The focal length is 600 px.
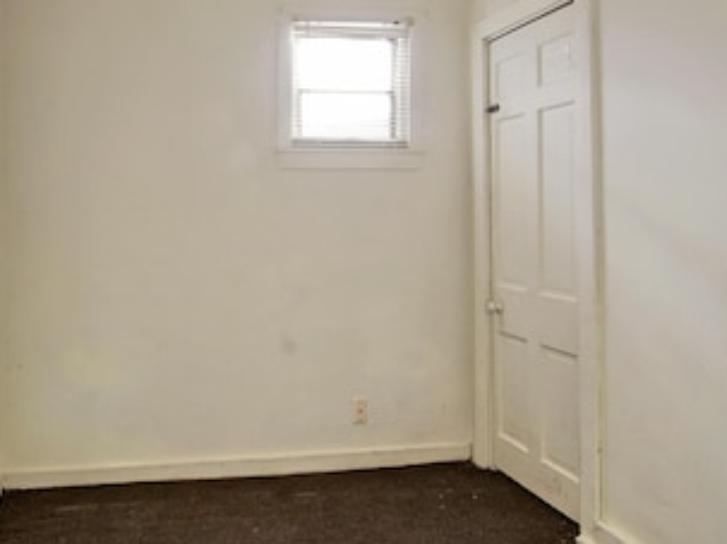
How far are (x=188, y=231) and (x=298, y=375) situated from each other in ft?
2.88

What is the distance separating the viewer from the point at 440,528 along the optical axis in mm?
2584

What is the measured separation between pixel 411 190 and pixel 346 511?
4.94ft

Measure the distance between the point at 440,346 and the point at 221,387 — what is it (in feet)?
3.63

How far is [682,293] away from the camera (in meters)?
2.13

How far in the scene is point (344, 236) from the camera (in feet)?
9.77

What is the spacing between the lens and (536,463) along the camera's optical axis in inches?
115

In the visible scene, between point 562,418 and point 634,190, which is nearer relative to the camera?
point 634,190

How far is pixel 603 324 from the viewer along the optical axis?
2.44m

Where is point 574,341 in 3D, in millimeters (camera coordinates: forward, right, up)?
(2636, 769, -256)

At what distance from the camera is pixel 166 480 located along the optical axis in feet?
9.01

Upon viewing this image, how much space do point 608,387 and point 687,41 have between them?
118 cm

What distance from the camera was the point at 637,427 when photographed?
233 cm

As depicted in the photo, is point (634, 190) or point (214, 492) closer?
point (634, 190)

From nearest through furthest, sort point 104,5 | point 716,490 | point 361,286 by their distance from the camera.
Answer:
point 716,490, point 104,5, point 361,286

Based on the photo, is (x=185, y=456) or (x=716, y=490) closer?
(x=716, y=490)

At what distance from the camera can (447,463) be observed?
126 inches

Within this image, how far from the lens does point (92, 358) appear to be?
2.61 m

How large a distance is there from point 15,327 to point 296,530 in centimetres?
150

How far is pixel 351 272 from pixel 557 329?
908mm

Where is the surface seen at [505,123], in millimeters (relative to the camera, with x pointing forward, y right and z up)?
(2958, 606, 704)

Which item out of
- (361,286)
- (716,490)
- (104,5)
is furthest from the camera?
(361,286)

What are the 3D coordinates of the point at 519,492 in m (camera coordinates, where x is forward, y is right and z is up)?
(2.97, 0.62, -0.96)
